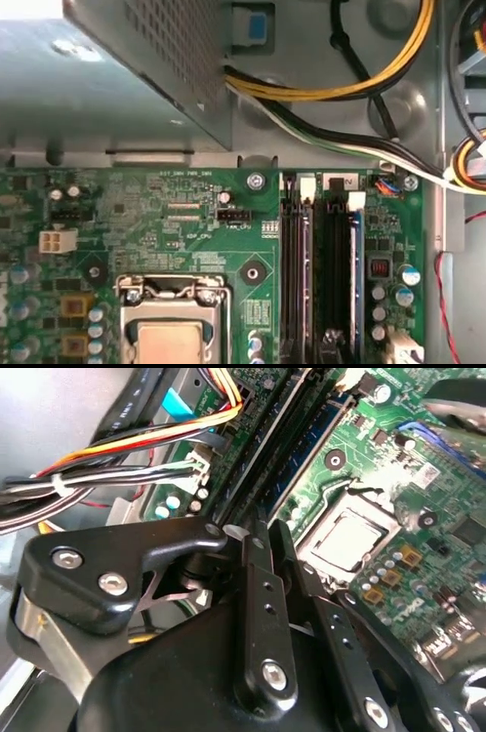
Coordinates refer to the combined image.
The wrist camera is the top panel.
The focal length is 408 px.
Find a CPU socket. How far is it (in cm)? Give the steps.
Position in the image: (167, 341)
Opposite edges: (121, 345), (230, 341)
Size in pixels = sqrt((230 - 121)^2 + (345 - 341)^2) = 109 px
Actual size ≈ 5.0 cm
Depth = focal length * actual size / size in pixels = 408 * 5.0 / 109 = 18.7 cm
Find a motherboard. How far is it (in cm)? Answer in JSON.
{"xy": [112, 244], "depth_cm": 19.1}
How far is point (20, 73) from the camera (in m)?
0.075
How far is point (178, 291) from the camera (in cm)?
18.9
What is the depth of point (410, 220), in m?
0.191
